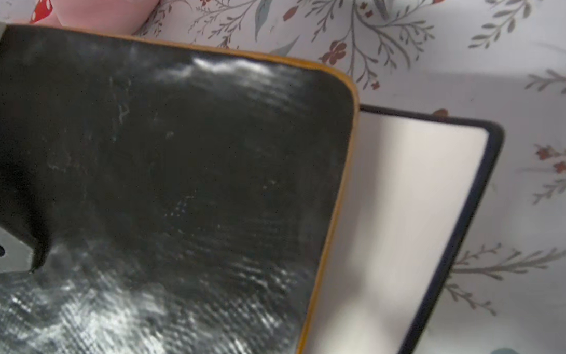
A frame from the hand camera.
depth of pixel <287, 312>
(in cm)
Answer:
That's 13 cm.
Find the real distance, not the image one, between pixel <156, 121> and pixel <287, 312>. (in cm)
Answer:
9 cm or so.
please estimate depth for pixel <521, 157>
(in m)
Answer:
It's 0.15 m away.
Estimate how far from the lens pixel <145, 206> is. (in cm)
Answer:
It's 15 cm away.
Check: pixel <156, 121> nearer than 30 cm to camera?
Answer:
Yes
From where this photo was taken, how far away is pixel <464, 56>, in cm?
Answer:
Close to 17 cm.
